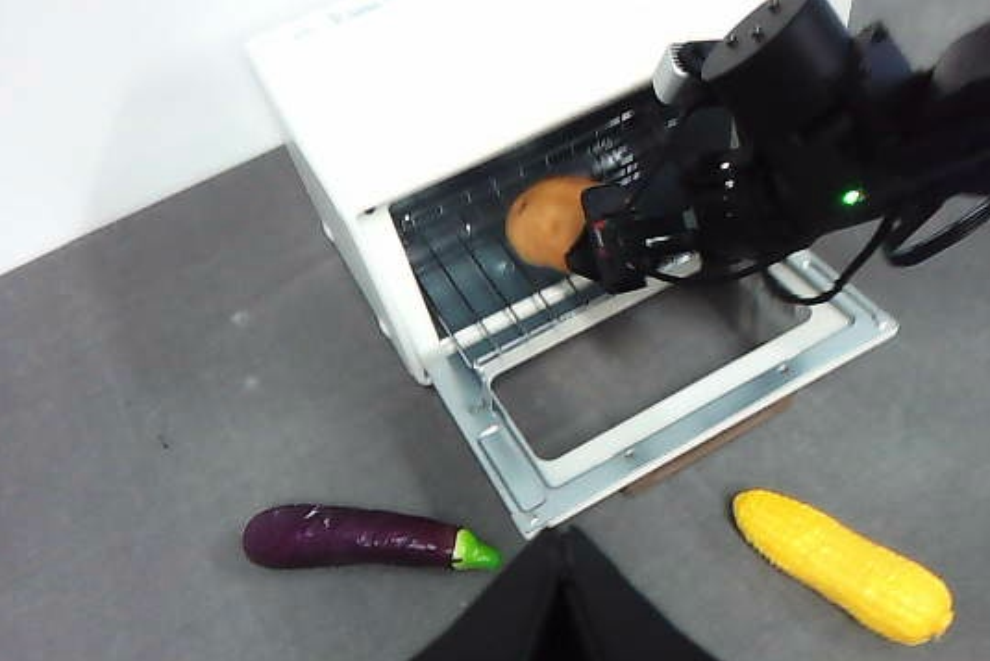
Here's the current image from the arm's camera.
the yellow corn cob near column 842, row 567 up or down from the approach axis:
down
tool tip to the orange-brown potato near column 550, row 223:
17 inches
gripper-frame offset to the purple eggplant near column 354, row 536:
left: 5 inches; down: 8 inches; forward: 14 inches
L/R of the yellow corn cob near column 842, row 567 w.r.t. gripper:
right
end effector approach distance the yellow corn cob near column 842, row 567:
12 inches
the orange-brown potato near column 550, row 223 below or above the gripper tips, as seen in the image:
above
